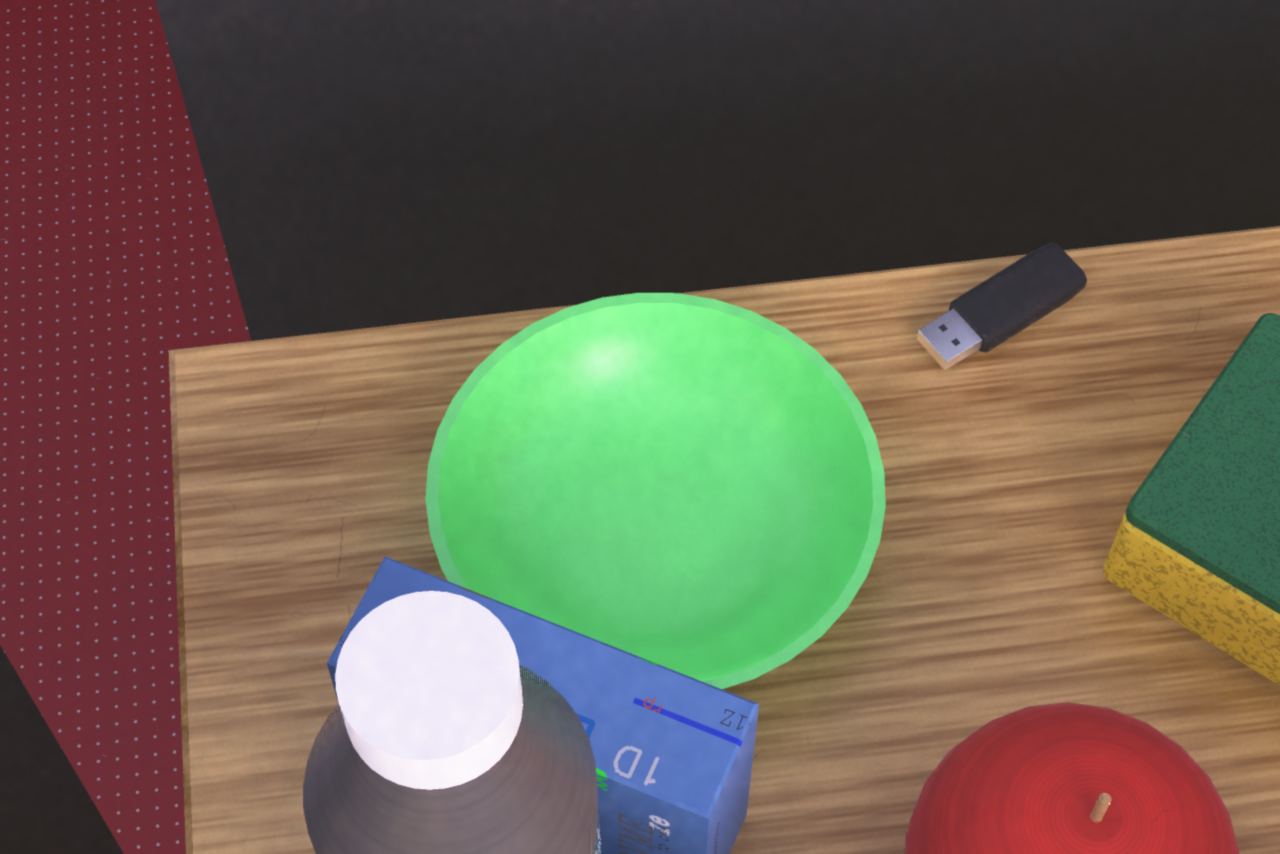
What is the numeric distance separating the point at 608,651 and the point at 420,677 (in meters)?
0.113

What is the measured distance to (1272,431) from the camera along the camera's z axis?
542 millimetres

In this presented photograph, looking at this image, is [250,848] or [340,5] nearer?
[250,848]

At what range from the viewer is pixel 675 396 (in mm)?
582

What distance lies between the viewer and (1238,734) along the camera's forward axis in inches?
21.40

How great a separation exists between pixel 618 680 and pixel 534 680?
0.065 m

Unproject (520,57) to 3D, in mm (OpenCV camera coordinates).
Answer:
(-41, -128, 785)

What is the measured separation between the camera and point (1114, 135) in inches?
34.34

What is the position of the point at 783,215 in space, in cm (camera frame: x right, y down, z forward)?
(5.6, -8.3, 88.9)

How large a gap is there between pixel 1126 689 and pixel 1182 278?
0.122 meters

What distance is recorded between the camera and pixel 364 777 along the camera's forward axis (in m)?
0.387

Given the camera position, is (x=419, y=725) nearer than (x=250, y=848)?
Yes

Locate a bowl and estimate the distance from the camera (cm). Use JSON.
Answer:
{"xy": [661, 483], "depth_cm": 57.3}

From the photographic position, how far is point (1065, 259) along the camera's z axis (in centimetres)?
60.2

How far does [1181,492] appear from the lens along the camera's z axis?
53.4 centimetres

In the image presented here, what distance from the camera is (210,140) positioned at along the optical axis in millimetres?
802

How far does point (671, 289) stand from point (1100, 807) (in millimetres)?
493

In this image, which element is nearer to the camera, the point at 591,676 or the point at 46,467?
the point at 591,676
